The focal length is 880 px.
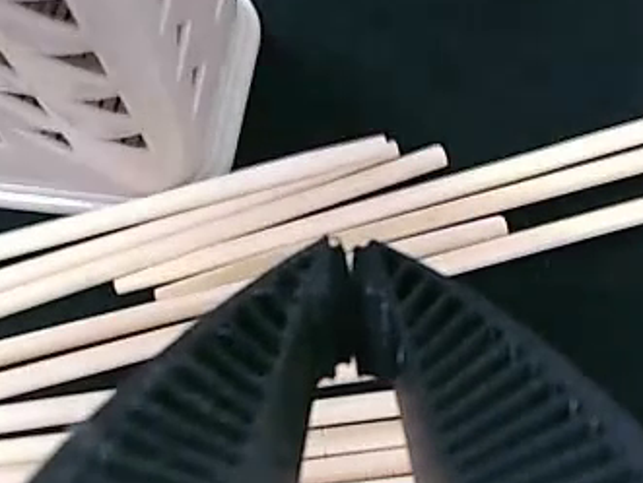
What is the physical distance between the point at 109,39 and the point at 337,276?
6.2 cm

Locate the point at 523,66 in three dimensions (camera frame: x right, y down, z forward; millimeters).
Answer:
(52, -45, 223)

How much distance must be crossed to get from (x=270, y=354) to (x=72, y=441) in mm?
25

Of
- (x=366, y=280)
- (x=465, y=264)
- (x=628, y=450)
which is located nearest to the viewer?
(x=628, y=450)

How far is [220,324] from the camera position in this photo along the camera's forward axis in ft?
0.38

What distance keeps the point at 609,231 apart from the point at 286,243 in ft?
0.25

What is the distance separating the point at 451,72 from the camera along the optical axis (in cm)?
22.5

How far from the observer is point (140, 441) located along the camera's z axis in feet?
0.32

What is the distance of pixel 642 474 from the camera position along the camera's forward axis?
8.8cm

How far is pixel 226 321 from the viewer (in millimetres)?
116

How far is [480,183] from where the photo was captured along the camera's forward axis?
0.685 ft

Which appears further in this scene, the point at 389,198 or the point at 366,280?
the point at 389,198

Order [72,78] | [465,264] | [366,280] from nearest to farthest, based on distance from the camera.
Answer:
[366,280]
[72,78]
[465,264]

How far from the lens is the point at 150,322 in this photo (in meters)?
0.21

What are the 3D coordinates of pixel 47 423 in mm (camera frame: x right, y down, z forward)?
(-58, 38, 201)

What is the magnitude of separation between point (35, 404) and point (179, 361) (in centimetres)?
10.6

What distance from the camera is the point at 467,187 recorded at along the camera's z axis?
0.684 feet

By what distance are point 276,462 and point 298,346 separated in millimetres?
16

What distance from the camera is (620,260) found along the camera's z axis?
0.657 ft

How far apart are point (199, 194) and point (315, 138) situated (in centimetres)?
3.2

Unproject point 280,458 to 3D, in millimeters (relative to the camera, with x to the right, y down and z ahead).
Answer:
(-4, 25, 107)

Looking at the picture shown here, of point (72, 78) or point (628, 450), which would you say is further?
point (72, 78)

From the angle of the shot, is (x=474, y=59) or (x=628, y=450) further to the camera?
(x=474, y=59)
